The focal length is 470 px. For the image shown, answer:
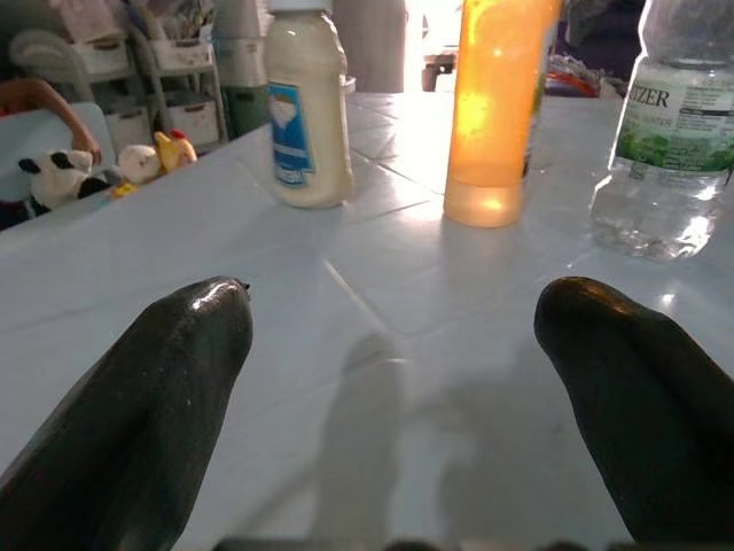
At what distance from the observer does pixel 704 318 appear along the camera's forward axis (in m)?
0.22

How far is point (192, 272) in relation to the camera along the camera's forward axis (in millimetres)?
252

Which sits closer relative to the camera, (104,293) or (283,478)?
(283,478)

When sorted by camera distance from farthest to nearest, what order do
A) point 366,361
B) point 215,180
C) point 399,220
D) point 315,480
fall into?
point 215,180 > point 399,220 > point 366,361 > point 315,480

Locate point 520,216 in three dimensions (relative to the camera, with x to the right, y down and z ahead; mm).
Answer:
(100, -40, 312)

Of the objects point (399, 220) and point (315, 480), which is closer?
point (315, 480)

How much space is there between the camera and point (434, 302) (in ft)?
0.74

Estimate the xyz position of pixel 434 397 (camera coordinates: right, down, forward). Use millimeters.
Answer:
(23, 45, 173)

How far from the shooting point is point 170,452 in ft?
0.21

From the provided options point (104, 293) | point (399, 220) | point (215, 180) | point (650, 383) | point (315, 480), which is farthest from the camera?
point (215, 180)

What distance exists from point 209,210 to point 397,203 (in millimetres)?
132

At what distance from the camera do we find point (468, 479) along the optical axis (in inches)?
5.66

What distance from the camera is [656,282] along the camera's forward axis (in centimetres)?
24.5

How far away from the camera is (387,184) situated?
1.201 ft

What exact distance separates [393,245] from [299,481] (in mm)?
160

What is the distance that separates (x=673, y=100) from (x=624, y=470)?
0.20 meters

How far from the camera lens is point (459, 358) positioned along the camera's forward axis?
190 mm

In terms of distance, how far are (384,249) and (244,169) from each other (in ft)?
0.62

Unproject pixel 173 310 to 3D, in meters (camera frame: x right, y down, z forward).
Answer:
(-0.032, 0.006, 0.076)

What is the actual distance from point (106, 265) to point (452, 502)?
0.22 m

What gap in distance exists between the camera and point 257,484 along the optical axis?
0.477ft

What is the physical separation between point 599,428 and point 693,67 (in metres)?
0.20

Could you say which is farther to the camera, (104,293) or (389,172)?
(389,172)
